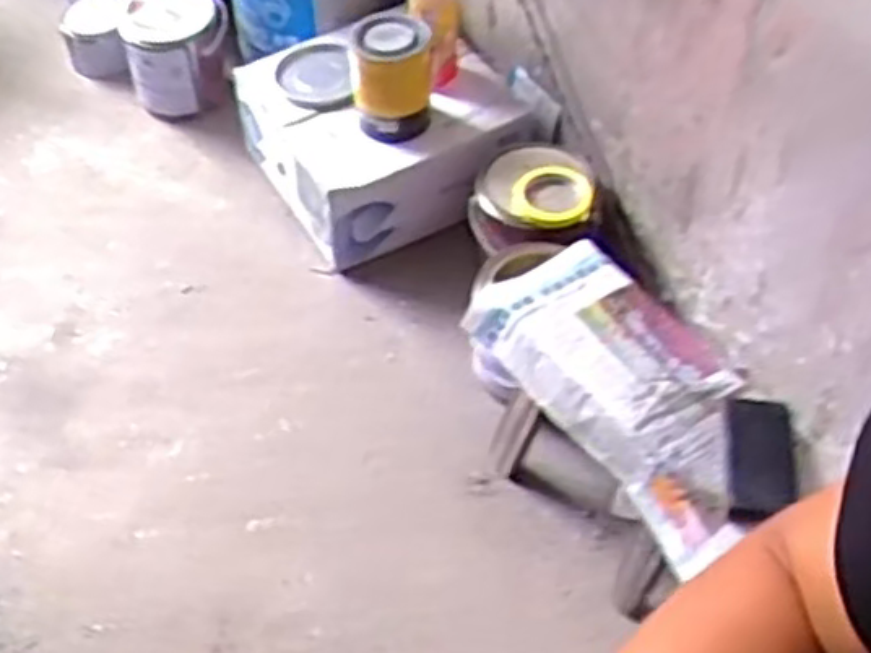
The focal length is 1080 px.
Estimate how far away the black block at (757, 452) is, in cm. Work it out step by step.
Opposite edges: (752, 398), (756, 523)
True size ≈ 12.1 cm
Size in the image = √((756 − 752)² + (523 − 398)²) = 125 px
Distance from the camera = focal length × true size ÷ size in the image = 1080 × 12.1 ÷ 125 = 104.5 cm
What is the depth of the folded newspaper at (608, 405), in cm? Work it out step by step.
Opposite edges: (489, 284), (737, 541)
True size ≈ 38.3 cm
Size in the image = √((737 − 489)² + (541 − 284)²) = 357 px
Distance from the camera = focal length × true size ÷ size in the image = 1080 × 38.3 ÷ 357 = 115.9 cm
